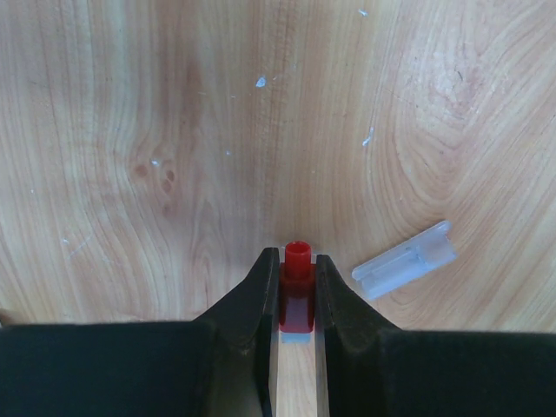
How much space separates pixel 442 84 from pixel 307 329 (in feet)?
0.306

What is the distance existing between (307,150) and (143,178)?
0.064 m

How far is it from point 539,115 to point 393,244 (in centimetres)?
6.7

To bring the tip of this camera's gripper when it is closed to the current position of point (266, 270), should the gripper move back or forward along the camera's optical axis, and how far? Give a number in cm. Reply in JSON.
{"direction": "back", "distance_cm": 3.1}

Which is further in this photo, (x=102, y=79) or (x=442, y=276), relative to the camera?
(x=442, y=276)

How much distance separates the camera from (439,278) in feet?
0.506

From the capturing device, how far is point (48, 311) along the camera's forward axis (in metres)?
0.199

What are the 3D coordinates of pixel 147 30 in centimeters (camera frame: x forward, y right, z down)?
(11.8, -4.0, -5.5)

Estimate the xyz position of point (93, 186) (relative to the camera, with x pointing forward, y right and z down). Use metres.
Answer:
(0.152, -0.073, -0.009)

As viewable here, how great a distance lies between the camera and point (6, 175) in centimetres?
15.5

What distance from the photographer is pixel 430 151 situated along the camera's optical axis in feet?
0.413

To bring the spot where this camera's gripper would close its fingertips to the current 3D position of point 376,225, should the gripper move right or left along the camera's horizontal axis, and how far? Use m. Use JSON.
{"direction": "right", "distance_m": 0.031}

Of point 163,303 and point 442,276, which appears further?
point 163,303

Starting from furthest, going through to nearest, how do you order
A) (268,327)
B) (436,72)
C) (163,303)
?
(163,303) → (436,72) → (268,327)

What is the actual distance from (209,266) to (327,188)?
65mm

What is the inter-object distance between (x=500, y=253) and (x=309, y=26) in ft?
0.368

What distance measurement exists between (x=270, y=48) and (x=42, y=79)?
0.260ft

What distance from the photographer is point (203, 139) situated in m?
0.135

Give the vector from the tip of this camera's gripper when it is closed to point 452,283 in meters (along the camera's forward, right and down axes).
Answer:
(0.006, 0.066, 0.012)

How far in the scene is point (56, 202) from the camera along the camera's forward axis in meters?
0.159

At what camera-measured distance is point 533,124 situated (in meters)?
0.116

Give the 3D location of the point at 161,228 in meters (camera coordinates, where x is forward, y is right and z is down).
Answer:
(0.159, -0.049, 0.009)

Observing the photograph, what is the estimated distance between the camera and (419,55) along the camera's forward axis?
4.35 inches

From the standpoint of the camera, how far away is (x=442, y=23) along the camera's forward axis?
105mm

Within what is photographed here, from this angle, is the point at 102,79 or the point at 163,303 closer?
the point at 102,79

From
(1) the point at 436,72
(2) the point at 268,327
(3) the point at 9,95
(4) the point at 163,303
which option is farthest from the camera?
(4) the point at 163,303

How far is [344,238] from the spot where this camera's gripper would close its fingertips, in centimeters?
2.1
